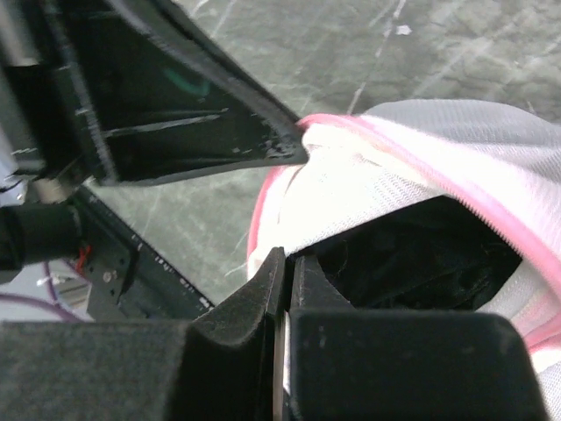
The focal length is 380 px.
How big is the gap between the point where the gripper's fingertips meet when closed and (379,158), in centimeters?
5.1

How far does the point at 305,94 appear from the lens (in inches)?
10.46

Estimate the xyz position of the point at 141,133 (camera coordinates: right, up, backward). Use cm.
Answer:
(-5.5, 3.0, -15.5)

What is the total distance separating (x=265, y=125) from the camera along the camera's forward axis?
6.13 inches

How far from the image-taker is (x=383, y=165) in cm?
12.5

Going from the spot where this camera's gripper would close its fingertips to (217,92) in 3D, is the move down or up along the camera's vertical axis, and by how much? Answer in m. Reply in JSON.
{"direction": "up", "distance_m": 0.063}

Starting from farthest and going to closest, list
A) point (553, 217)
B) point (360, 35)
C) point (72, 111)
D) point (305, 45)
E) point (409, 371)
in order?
1. point (305, 45)
2. point (360, 35)
3. point (72, 111)
4. point (553, 217)
5. point (409, 371)

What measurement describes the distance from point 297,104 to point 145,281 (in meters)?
0.235

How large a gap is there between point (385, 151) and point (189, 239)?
25.4cm

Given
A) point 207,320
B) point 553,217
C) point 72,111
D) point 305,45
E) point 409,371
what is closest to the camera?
point 409,371

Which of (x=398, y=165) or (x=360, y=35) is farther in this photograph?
(x=360, y=35)

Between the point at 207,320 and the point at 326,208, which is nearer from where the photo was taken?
the point at 207,320

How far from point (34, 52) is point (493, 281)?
0.192m

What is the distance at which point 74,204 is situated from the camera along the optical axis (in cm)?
42.5

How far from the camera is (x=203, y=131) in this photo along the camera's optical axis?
0.515 feet

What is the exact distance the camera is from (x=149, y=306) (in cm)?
38.4

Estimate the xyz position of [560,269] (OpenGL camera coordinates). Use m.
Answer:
(0.084, -0.018, -0.107)

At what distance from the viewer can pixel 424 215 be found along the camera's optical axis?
0.163m

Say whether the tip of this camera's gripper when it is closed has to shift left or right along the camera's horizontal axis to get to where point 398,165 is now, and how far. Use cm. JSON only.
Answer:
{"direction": "right", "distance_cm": 3.2}

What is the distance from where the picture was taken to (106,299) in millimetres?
417

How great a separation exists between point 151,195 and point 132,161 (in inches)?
8.65

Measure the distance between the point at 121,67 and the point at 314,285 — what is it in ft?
0.348

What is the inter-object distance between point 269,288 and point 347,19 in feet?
0.684

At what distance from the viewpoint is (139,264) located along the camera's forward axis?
1.273ft

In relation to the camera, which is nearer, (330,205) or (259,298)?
(259,298)

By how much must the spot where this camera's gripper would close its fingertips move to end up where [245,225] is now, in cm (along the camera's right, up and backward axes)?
(-3.3, 0.6, -15.9)

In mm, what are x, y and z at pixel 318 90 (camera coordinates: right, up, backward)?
(27, 82, -259)
